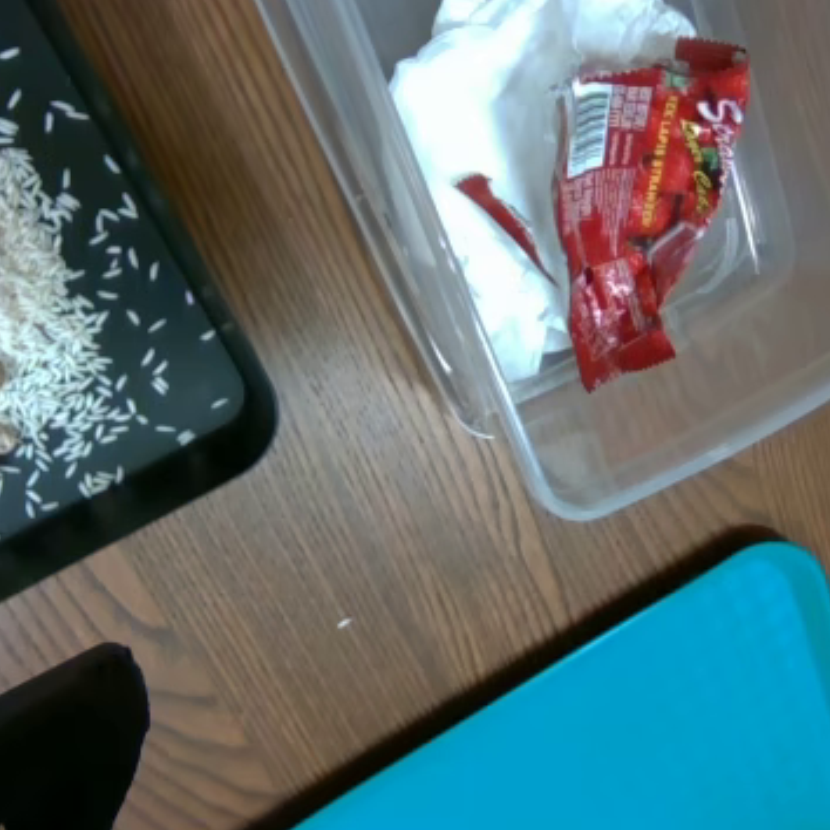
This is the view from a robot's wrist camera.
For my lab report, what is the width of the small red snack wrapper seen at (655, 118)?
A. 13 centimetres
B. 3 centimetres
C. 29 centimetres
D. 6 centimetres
D
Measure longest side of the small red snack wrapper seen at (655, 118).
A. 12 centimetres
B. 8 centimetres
A
